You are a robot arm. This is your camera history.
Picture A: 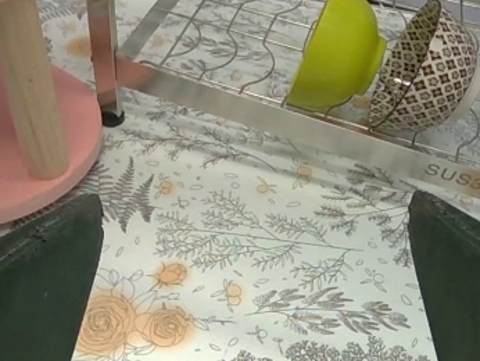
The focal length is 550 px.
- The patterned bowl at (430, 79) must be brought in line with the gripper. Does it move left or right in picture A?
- left
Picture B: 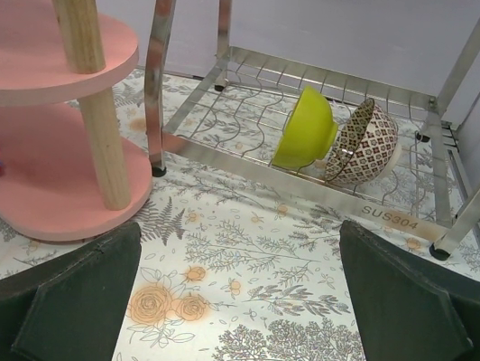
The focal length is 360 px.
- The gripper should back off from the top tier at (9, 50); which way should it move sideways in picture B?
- right
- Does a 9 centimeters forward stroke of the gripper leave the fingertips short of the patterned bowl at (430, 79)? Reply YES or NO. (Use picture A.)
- YES
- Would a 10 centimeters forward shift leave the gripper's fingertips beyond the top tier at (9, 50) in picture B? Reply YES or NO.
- NO
